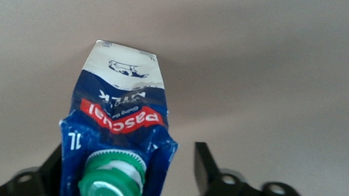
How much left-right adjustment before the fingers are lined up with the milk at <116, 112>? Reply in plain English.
The horizontal offset in the image from the tool tip to the milk at <116, 112> is 1.2cm to the left.
